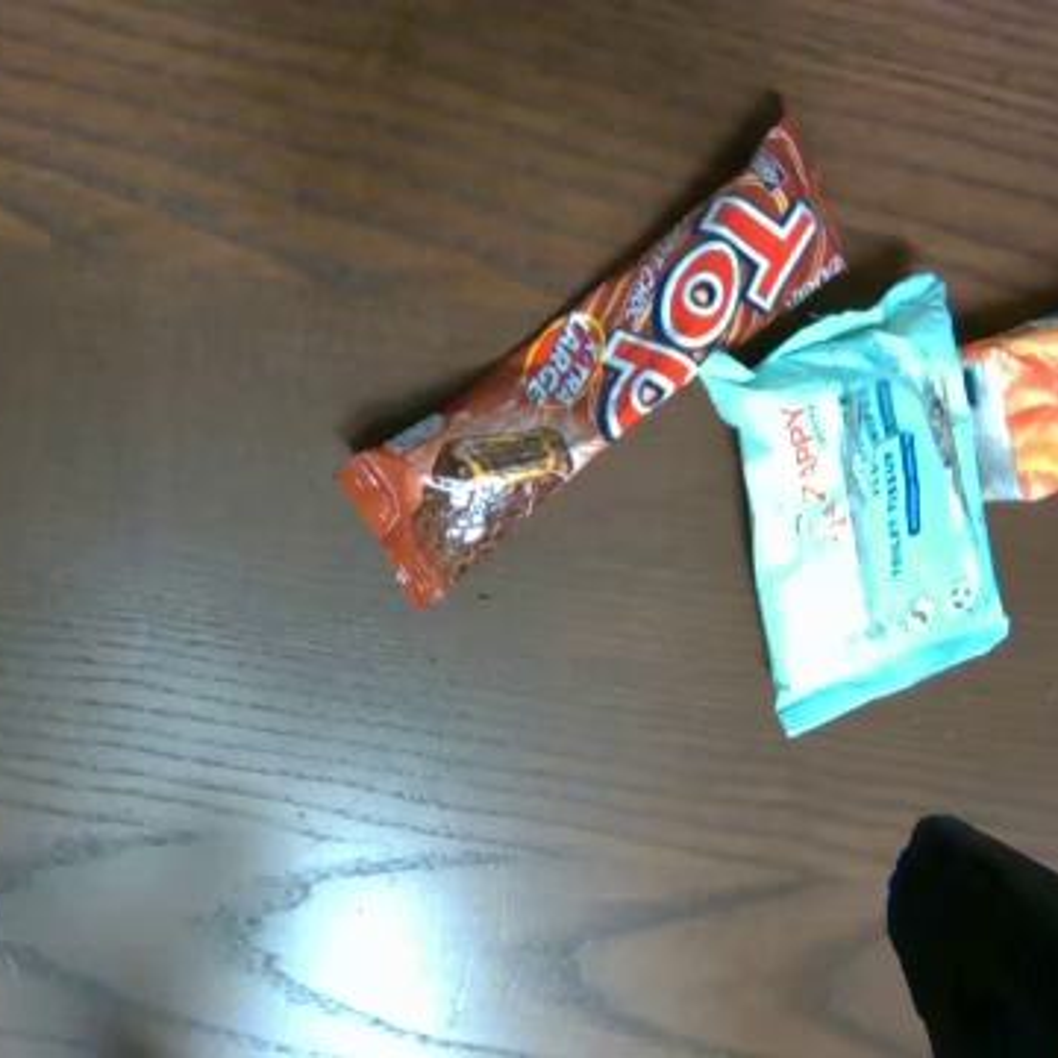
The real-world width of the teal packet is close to 2.7 inches.
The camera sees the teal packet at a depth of 11.0 inches.
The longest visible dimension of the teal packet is 4.7 inches.
